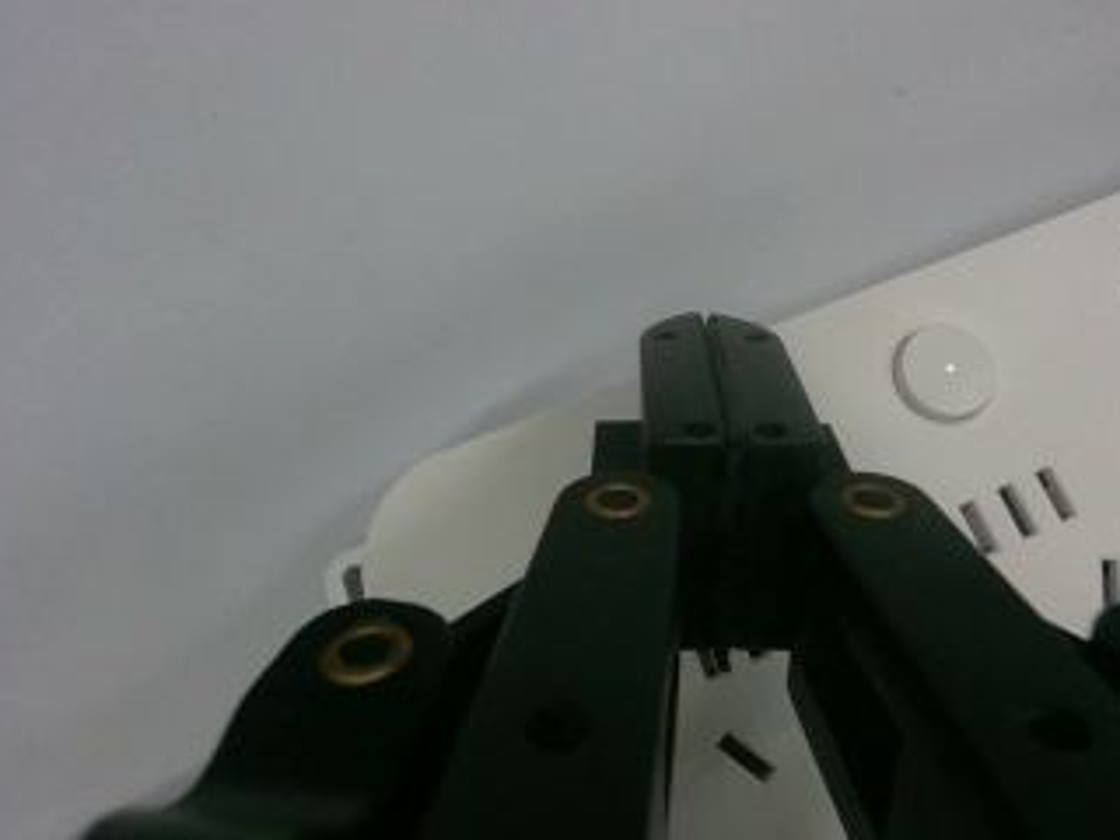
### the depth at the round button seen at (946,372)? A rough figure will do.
In camera coordinates, the round button seen at (946,372) has a depth of 11 centimeters.

